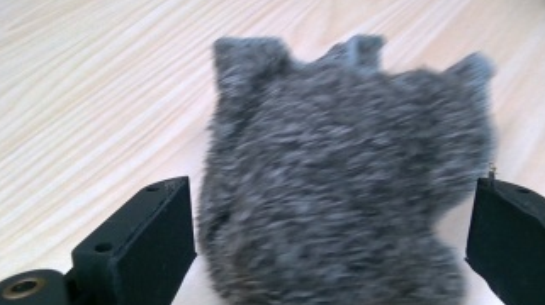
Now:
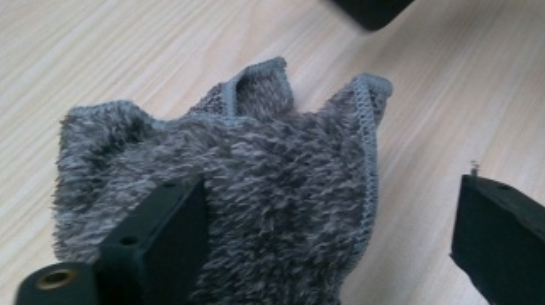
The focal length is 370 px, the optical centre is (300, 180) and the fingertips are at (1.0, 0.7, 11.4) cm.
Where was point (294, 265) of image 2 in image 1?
[414, 193]
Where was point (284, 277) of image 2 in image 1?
[402, 202]
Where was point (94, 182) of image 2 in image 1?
[250, 102]
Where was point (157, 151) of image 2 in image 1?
[310, 82]
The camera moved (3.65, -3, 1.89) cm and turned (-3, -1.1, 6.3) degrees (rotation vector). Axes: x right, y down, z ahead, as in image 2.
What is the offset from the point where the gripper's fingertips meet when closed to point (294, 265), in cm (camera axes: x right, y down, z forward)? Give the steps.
Same point in image 1: (414, 193)
Lens distortion: small
Corrected for the turn = (414, 193) rotated by (3, 1.1, -6.3) degrees = (422, 161)
Disparity in x = 422 - 294 = 128 px
Pixels from centre = 422 - 300 = 122 px
Depth = (focal length * move right - pixels from centre * move ahead) / disparity = (370 * 3.65 - 122 * 1.89) / 128 = (1350.5 - 230.58) / 128 = 1119.92 / 128 = 8.7 cm
Right of the camera = (x - centre x) * depth / focal length = (294 - 300) * 8.7 / 370 = -0.1 cm
Down from the camera = (y - centre y) * depth / focal length = (265 - 180) * 8.7 / 370 = 2.0 cm
Offset = (right, down, depth) - fingertips = (-0.1, 2.0, 8.7) - (1.0, 0.7, 11.4) = (-1.1, 1.3, -2.7) cm
Between the fingers? maybe
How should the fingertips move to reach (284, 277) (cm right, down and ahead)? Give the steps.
Same point in image 1: (402, 202)
Lens distortion: small
Corrected for the turn = (402, 202) rotated by (3, 1.1, -6.3) degrees = (410, 171)
Disparity in x = 410 - 284 = 126 px
Pixels from centre = 410 - 300 = 110 px
Depth = (focal length * move right - pixels from centre * move ahead) / disparity = (370 * 3.65 - 110 * 1.89) / 126 = (1350.5 - 207.9) / 126 = 1142.6 / 126 = 9.1 cm
Right of the camera = (x - centre x) * depth / focal length = (284 - 300) * 9.1 / 370 = -0.4 cm
Down from the camera = (y - centre y) * depth / focal length = (277 - 180) * 9.1 / 370 = 2.4 cm
Offset = (right, down, depth) - fingertips = (-0.4, 2.4, 9.1) - (1.0, 0.7, 11.4) = (-1.4, 1.7, -2.3) cm
Between the fingers? maybe
